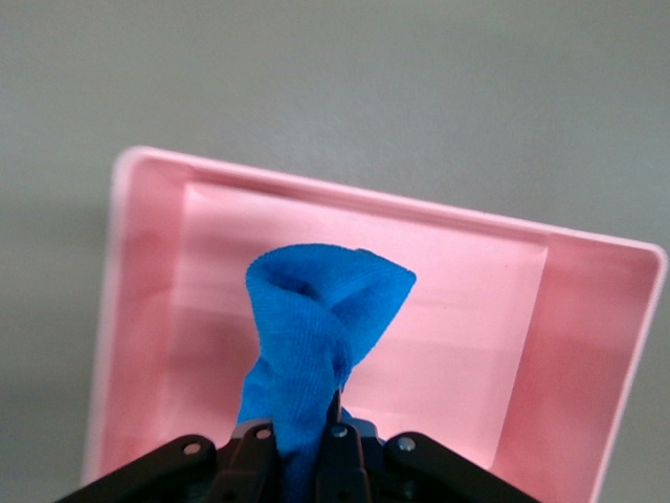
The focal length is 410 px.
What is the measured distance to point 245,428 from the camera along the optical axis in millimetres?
124

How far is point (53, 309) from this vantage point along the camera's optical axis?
0.958ft

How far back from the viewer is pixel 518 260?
0.324 meters

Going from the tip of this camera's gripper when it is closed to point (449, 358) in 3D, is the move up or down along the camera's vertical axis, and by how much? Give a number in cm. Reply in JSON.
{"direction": "down", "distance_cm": 2.7}

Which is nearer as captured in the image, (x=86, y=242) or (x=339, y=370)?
(x=339, y=370)

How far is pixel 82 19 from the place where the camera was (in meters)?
0.264

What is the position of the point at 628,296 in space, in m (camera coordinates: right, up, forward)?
(0.183, -0.027, 0.253)

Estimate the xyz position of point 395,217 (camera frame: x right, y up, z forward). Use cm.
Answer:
(4.3, 2.7, 30.6)

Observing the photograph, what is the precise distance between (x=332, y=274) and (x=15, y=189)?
259mm

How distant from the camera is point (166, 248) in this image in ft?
0.958

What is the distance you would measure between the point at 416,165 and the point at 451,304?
114 mm

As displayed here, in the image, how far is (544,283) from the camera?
32.4cm

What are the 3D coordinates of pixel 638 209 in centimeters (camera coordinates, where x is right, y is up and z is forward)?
(24.7, 3.6, 32.9)

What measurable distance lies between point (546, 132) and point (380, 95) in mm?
134

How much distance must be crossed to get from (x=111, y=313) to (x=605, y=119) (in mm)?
374

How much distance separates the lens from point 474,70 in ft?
0.975

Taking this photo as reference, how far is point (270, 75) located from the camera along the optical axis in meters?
0.282

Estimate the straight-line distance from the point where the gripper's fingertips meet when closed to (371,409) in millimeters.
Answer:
185

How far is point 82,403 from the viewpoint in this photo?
30.5 centimetres

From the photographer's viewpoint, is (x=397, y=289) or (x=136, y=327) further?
(x=136, y=327)

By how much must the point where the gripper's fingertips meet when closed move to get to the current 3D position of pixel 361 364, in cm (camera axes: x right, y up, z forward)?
(3.0, -2.9, 16.0)

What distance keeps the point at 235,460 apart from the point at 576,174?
32.6 cm

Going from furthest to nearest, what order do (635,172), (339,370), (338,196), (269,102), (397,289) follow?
(635,172) → (269,102) → (338,196) → (397,289) → (339,370)

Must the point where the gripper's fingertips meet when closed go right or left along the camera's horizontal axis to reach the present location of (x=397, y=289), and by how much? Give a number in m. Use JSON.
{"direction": "right", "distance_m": 0.034}

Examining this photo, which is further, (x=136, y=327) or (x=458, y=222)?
(x=458, y=222)

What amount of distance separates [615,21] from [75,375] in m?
0.485

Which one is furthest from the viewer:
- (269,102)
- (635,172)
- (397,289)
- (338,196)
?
(635,172)
